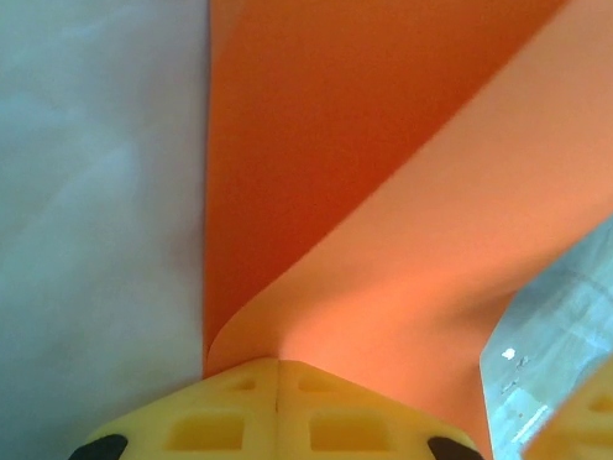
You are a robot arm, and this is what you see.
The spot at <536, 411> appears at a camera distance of 0.23m.
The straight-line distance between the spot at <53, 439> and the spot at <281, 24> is 0.07m.
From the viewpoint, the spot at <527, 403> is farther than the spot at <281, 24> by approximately 0.15m.
